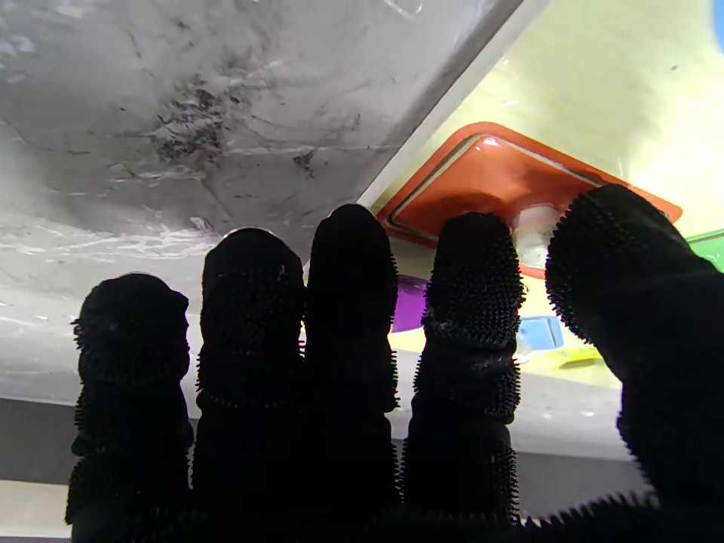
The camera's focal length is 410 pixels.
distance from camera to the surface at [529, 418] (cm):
37
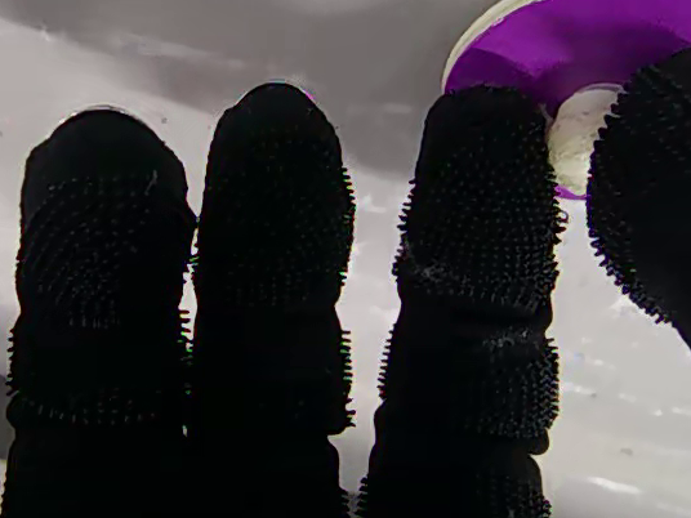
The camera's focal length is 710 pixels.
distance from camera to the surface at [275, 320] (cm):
9
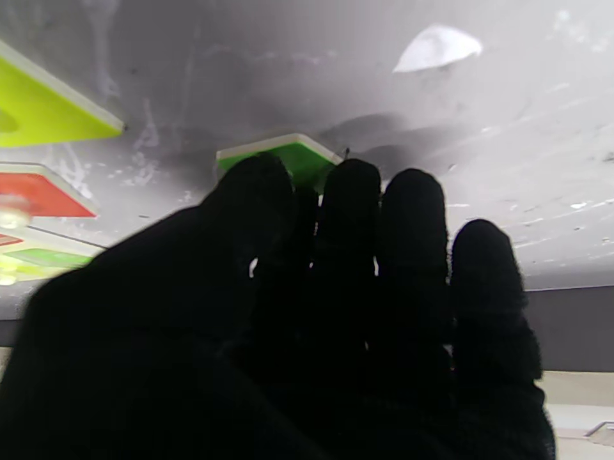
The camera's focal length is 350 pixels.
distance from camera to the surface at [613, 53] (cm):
7
